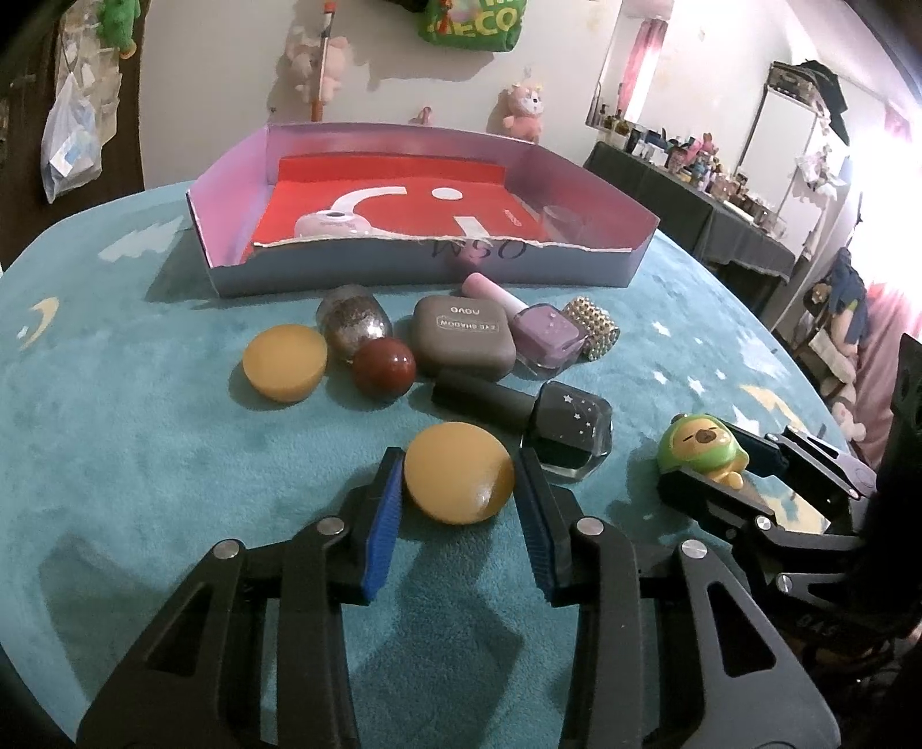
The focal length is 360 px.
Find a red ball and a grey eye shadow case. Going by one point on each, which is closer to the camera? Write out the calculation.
Red ball: at (382, 365), depth ≈ 13.8 cm
Grey eye shadow case: at (465, 334), depth ≈ 16.4 cm
Depths: 13.8 < 16.4
Closer: red ball
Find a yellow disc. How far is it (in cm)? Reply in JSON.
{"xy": [459, 474], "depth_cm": 11.2}
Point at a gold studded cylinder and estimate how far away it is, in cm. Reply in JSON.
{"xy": [581, 310], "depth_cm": 19.3}
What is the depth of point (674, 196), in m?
0.97
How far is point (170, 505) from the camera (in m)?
0.09
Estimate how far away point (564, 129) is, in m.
1.20
